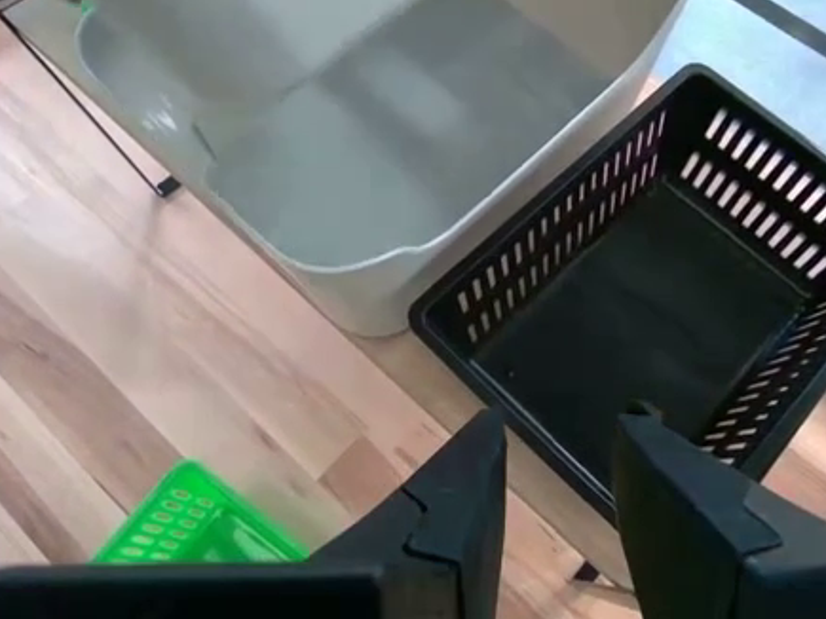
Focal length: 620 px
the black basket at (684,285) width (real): 11.1 centimetres
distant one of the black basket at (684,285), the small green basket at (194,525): the small green basket
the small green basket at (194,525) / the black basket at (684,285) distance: 30.0 centimetres
